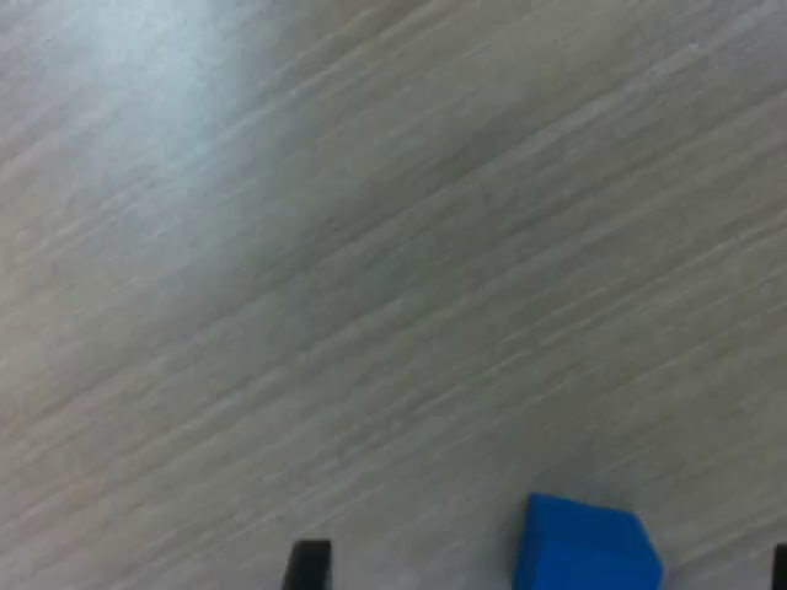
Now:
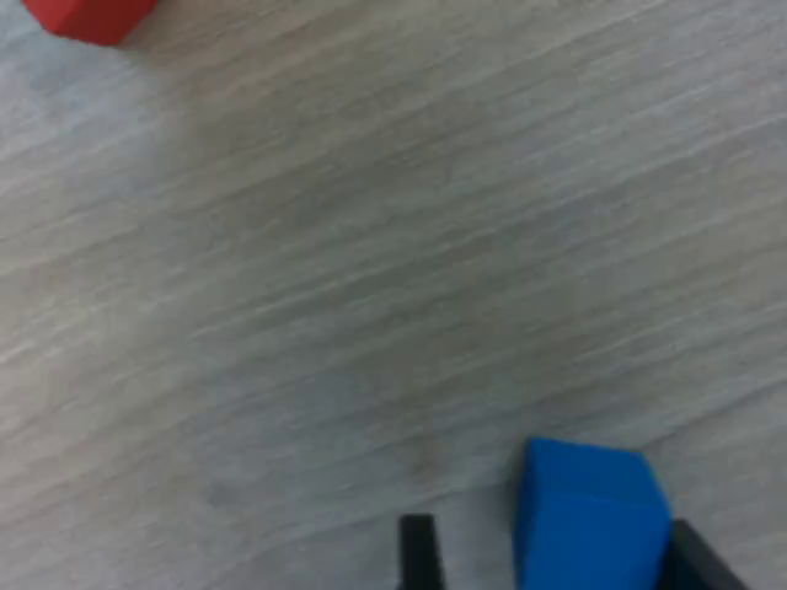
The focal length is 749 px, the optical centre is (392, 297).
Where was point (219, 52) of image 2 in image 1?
out of view
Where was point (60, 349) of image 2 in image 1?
out of view
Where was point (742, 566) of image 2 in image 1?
out of view
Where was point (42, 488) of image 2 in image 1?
out of view
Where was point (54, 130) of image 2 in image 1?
out of view
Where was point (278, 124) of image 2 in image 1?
out of view
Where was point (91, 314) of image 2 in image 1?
out of view
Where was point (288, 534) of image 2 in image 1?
out of view
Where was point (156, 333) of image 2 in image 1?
out of view
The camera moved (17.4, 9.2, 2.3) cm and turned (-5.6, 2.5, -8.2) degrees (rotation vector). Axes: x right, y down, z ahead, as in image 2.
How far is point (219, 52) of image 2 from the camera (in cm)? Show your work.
Same point in image 1: out of view, so can't triangulate
Estimated depth ~ 15.6 cm
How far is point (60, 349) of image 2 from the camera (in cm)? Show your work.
Same point in image 1: out of view, so can't triangulate
Estimated depth ~ 17.4 cm
